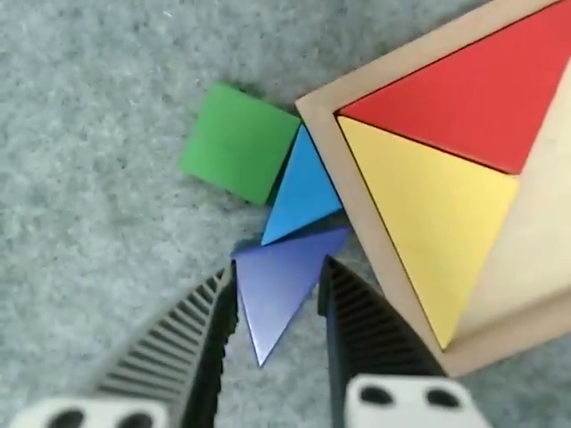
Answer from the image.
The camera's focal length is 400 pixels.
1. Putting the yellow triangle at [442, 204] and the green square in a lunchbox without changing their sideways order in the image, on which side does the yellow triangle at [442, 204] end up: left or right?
right
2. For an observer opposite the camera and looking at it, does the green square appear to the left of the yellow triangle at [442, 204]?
no
